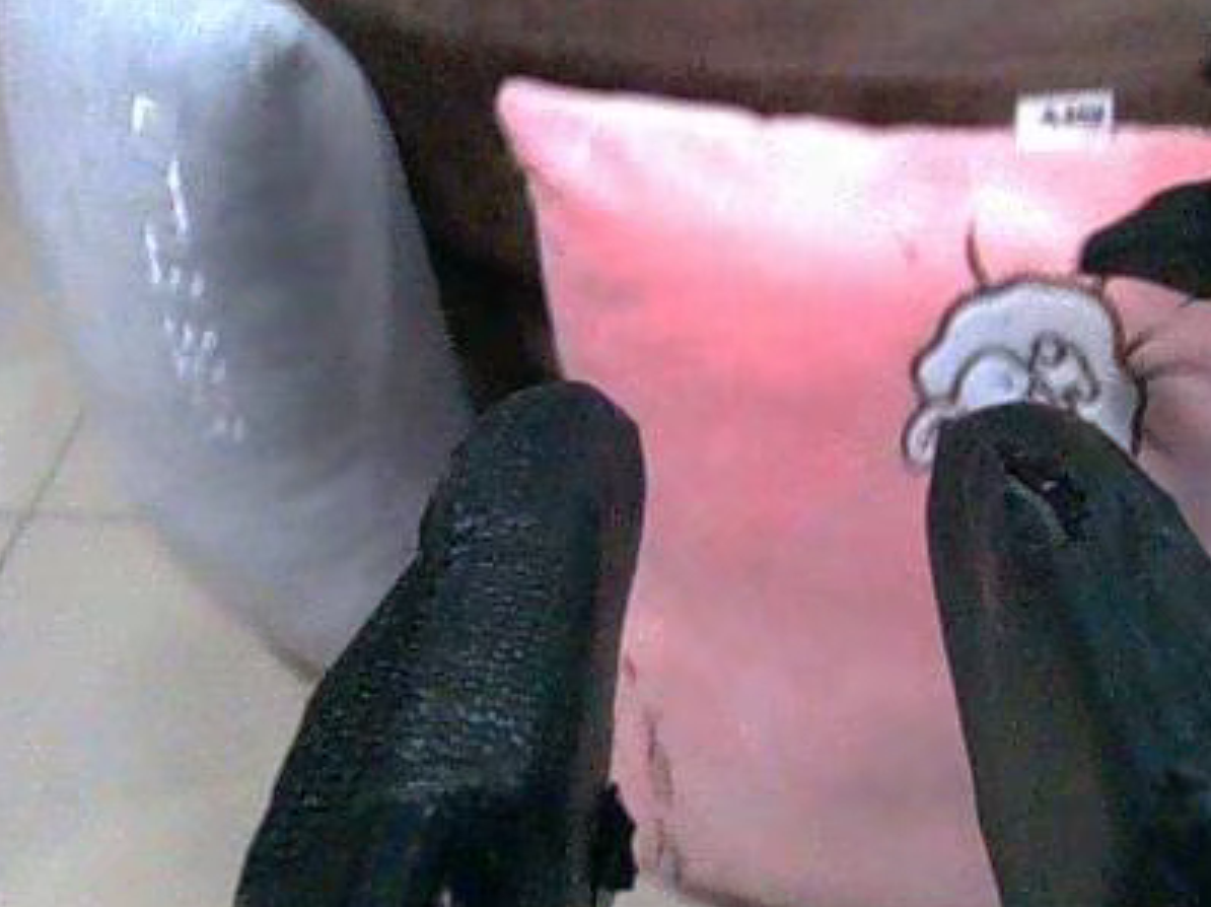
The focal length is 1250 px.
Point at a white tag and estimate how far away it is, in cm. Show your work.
Location: (1051, 120)
Edge pixels: (1017, 120), (1112, 120)
Size in the image = 1112 - 1017 = 95 px
Real size ≈ 2.9 cm
Depth = focal length × real size / size in the image = 1250 × 2.9 / 95 = 38.2 cm
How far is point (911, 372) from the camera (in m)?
0.395
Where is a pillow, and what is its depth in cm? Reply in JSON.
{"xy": [795, 293], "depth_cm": 40.6}
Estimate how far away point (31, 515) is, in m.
0.871
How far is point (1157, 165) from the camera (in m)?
0.365
